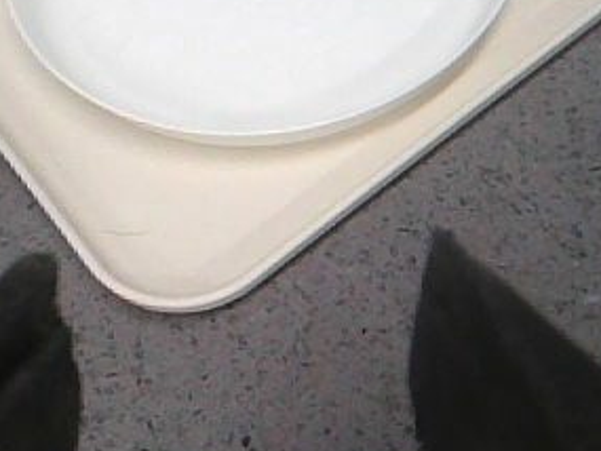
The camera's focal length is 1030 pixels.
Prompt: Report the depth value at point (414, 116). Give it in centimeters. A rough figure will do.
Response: Depth: 33 cm.

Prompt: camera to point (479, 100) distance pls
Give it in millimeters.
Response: Around 323 mm.

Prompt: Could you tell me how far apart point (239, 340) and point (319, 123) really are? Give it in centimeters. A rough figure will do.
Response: Close to 7 cm.

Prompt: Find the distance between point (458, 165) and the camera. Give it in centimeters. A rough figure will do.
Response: Somewhere near 32 cm.

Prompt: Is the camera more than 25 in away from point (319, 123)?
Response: nope

